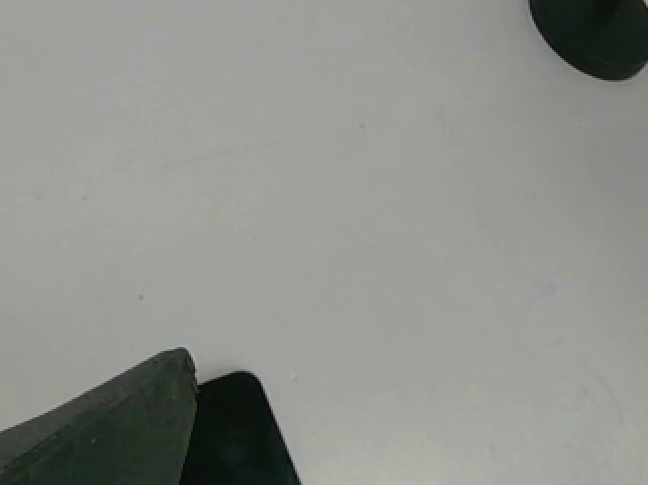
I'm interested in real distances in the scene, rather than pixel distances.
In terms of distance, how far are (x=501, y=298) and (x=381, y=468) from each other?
137mm

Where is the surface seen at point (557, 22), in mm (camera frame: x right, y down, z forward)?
(180, -169, 593)

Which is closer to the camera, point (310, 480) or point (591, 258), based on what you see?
point (310, 480)

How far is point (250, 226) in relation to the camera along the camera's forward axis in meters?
0.459

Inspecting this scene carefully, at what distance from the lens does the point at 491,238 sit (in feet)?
1.647

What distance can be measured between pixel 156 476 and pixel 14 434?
0.031 m

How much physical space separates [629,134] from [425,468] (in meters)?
0.316

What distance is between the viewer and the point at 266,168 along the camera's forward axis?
1.571 ft

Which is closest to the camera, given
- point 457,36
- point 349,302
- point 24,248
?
point 24,248

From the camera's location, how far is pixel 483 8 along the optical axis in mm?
592

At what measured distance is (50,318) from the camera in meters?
0.407

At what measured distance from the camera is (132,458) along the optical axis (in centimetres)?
12.2

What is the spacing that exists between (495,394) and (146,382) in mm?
356

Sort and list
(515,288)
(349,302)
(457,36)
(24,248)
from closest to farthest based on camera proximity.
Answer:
(24,248)
(349,302)
(515,288)
(457,36)

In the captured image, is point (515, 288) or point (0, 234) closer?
point (0, 234)

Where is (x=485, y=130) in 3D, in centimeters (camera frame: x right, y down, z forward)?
(11.3, -7.8, 54.1)

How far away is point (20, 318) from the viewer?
1.322 feet

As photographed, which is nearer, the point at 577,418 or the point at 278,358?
the point at 278,358

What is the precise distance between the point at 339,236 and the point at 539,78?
0.723 feet

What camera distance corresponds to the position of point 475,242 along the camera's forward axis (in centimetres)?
49.8

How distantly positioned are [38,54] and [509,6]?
0.339 m

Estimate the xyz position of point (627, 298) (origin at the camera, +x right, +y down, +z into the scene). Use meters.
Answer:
(0.207, 0.038, 0.513)

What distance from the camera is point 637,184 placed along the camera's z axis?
56.1 cm
